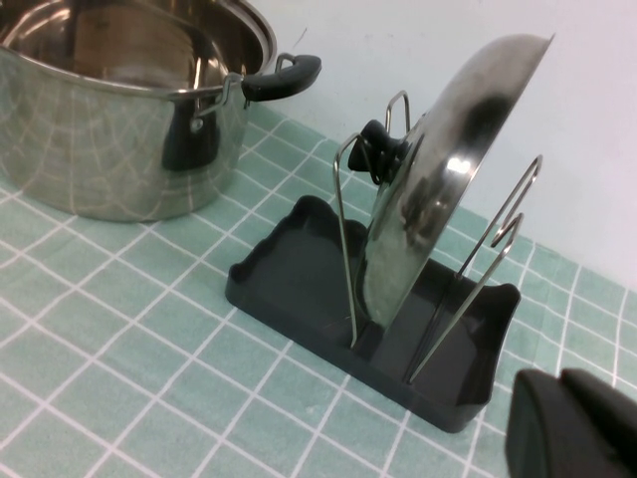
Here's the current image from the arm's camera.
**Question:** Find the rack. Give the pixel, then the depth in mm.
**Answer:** (298,269), 499 mm

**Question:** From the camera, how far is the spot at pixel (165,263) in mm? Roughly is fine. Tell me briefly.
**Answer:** Estimated at 461 mm.

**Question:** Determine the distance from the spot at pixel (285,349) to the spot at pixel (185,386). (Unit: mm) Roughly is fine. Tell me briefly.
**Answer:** Close to 77 mm.

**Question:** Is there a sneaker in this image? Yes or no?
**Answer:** No

